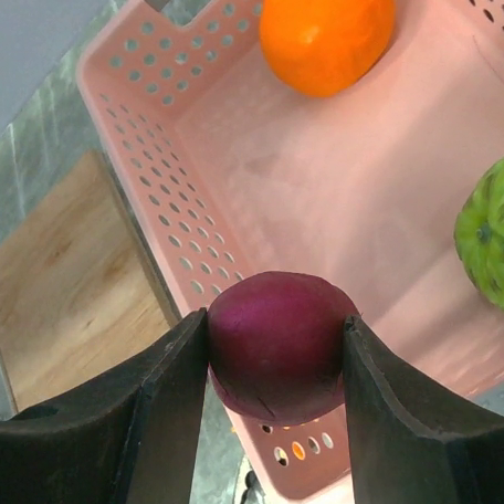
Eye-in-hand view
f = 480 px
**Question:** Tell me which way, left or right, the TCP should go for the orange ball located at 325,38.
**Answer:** From what I can see, right.

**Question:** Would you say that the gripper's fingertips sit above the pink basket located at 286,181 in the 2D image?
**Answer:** No.

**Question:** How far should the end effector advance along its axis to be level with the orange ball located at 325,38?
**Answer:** 17.9 cm along the approach axis.

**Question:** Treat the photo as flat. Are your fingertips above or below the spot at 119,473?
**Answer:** In the photo, the fingertips are above the spot at 119,473.

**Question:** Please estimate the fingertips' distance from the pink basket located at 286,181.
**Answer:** Close to 17.4 cm.

